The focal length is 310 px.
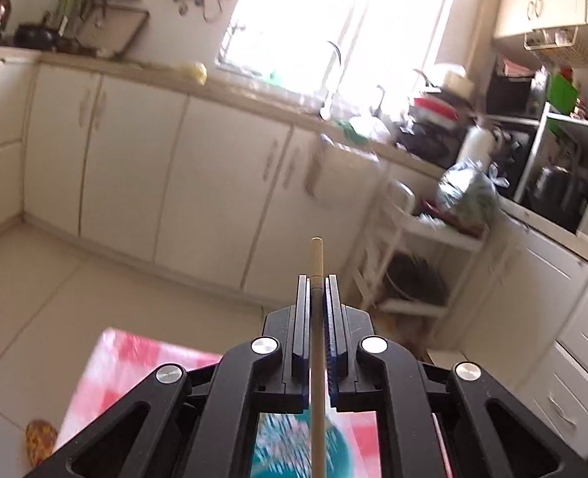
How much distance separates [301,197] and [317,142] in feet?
0.673

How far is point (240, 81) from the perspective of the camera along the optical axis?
4.602 ft

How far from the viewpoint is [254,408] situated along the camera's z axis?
0.071 meters

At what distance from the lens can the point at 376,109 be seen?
1388mm

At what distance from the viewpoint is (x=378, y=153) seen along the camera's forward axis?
1036mm

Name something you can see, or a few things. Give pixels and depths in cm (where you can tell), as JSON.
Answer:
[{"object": "wooden chopstick", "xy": [318, 382]}, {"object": "cluttered counter", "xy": [587, 202]}, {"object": "blue perforated basket", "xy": [286, 471], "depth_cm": 20.6}, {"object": "white trolley", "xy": [413, 242], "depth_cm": 113.2}]

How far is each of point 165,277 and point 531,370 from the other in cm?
134.8

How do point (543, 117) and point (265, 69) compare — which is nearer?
point (543, 117)

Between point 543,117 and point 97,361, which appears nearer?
point 97,361

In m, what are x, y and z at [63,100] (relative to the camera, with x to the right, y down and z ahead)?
(-0.911, -0.499, 0.847)

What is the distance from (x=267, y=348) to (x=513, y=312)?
0.982 metres

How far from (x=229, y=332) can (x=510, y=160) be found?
4.408 feet

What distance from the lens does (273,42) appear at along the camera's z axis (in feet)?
4.479

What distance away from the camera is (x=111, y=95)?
2.868ft

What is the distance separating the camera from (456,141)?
4.330 ft

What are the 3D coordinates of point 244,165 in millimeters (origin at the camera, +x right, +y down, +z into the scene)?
(-171, -250, 1020)

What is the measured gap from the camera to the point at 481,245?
0.918m

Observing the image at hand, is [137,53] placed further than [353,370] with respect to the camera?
Yes
